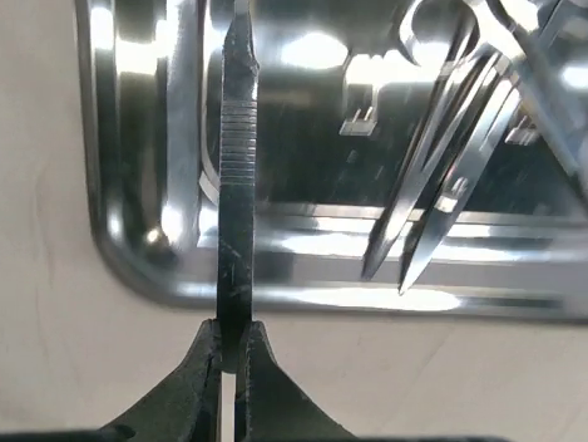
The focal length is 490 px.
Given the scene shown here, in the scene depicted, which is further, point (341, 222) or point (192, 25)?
point (341, 222)

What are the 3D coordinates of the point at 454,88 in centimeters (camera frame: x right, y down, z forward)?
(5.5, -4.5, 17.2)

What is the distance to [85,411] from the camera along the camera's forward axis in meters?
0.208

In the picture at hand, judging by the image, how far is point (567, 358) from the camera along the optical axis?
8.31 inches

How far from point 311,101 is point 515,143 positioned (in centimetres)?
7.4

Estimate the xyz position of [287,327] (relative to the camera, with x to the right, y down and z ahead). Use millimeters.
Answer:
(-3, 44, 200)

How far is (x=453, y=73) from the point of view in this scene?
171mm

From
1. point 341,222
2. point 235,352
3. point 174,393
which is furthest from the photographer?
point 341,222

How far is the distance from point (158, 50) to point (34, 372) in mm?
144

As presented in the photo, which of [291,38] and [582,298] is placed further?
[582,298]

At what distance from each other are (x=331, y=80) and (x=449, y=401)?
0.146 metres

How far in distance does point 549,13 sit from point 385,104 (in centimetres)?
5.8

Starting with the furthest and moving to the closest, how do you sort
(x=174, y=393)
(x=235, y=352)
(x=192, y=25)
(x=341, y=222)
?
(x=341, y=222), (x=192, y=25), (x=235, y=352), (x=174, y=393)

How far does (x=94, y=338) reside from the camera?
7.77 inches

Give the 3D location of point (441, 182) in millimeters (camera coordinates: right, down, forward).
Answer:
(54, -14, 183)

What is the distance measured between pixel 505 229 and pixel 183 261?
12.4 cm

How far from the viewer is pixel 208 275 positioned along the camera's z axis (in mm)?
190

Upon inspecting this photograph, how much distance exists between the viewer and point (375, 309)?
19.8 centimetres

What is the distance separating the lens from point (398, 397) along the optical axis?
0.699ft

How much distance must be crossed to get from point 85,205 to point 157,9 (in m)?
0.074

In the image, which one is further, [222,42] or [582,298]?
[582,298]

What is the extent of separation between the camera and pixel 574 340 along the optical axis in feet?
0.684

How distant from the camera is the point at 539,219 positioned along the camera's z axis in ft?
0.620
